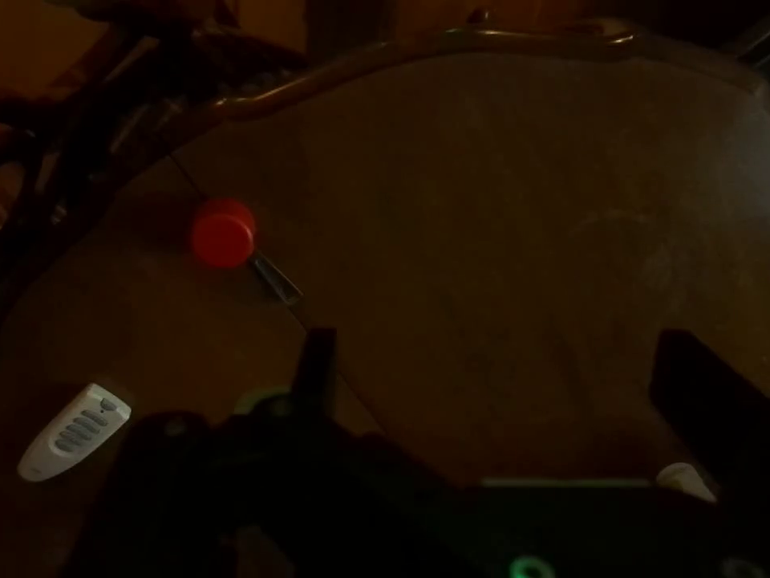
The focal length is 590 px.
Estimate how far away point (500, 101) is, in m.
0.51
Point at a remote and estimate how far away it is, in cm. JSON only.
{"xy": [95, 414], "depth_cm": 57.0}
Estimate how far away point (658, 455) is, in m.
0.73
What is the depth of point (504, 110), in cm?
51.0
